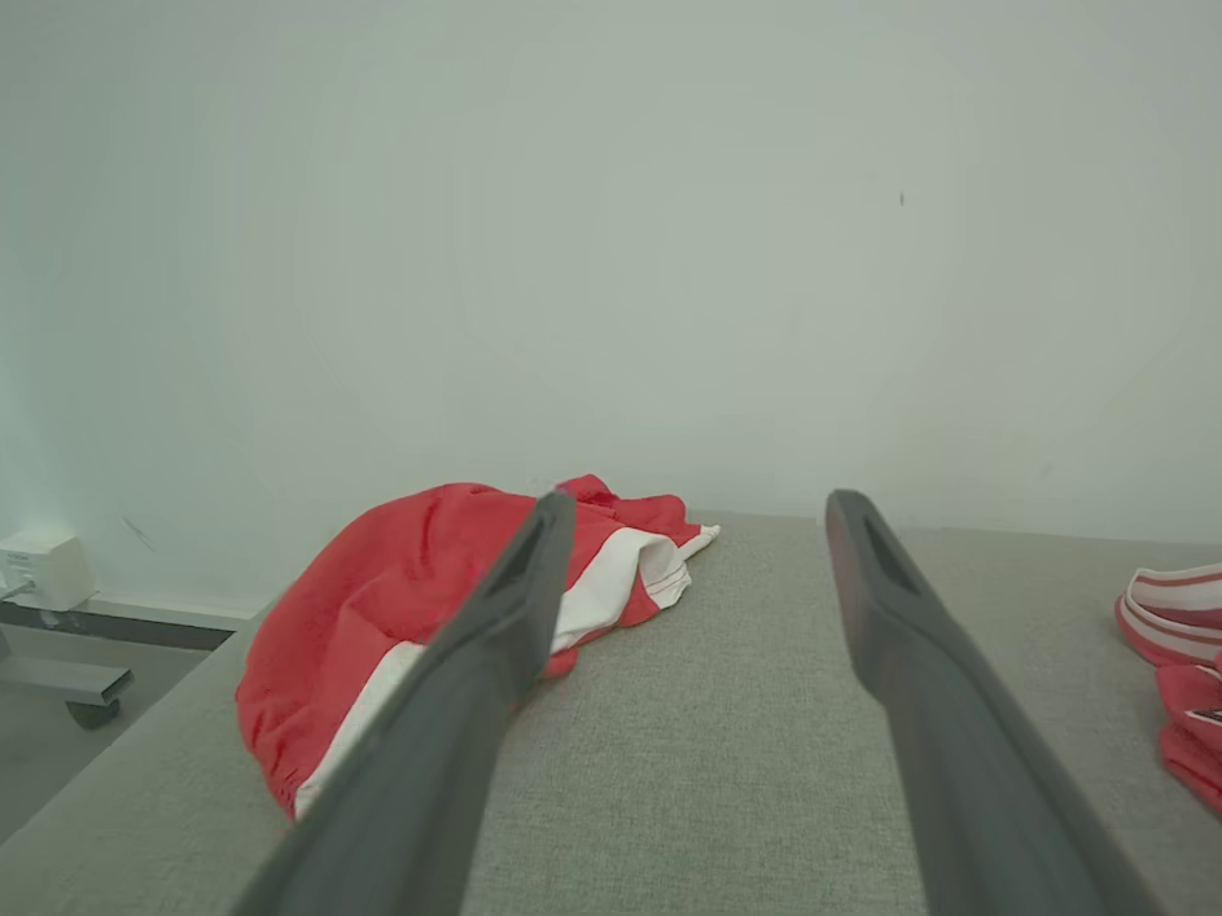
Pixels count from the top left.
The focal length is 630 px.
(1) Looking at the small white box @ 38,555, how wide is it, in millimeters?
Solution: Looks like 95 mm.
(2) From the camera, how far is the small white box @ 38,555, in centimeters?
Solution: Estimated at 72.5 cm.
